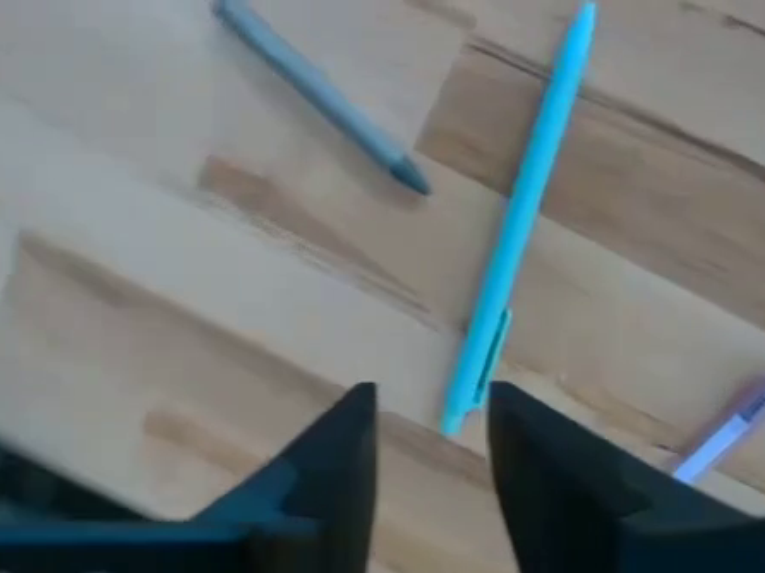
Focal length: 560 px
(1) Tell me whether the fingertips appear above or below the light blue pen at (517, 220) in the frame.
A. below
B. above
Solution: A
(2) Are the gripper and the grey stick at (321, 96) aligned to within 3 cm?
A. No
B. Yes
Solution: A
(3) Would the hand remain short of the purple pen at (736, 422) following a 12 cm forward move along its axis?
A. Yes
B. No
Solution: B
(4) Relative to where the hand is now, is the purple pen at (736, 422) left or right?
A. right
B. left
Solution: A
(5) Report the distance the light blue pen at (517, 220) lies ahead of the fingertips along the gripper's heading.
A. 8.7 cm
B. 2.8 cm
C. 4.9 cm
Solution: A
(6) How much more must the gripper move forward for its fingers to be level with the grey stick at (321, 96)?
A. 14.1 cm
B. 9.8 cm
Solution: B
